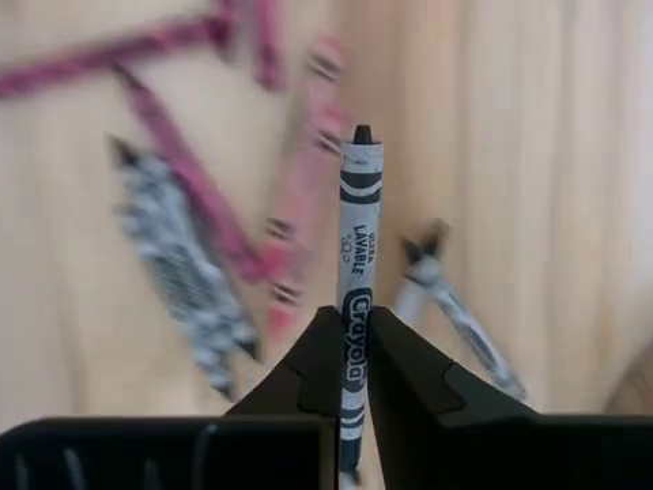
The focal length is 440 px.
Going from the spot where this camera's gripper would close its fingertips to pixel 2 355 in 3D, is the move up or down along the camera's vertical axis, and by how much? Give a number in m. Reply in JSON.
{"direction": "down", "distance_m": 0.026}

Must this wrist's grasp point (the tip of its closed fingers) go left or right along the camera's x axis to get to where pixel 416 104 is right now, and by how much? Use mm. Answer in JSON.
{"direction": "right", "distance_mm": 27}

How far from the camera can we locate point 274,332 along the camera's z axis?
18.1 cm

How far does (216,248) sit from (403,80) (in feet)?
0.314

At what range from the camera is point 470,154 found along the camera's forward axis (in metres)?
0.176

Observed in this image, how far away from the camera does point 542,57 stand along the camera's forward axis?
0.171m

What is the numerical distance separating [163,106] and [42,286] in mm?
86

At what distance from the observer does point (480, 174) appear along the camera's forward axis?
0.178 meters

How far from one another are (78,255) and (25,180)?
0.034m

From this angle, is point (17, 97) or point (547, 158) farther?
point (547, 158)

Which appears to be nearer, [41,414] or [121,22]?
[121,22]

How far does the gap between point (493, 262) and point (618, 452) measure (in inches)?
6.11

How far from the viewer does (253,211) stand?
0.568 ft

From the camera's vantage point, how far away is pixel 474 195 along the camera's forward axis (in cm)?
17.9

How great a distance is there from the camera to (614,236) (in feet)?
0.615

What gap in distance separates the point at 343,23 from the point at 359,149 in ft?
0.312

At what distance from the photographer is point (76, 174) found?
6.51 inches

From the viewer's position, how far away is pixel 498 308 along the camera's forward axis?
189 millimetres

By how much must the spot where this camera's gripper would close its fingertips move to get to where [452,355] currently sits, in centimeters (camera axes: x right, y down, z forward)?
(4.6, 2.9, 8.2)

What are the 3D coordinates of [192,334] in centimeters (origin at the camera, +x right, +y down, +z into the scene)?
(-5.3, 3.5, 17.3)

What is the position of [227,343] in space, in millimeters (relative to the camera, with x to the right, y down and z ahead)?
(-39, 39, 175)

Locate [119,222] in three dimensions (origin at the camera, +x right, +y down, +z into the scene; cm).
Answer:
(-8.1, -0.9, 17.0)

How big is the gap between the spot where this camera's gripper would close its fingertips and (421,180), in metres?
0.086

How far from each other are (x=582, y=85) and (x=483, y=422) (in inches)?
6.61

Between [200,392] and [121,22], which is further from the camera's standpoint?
[200,392]
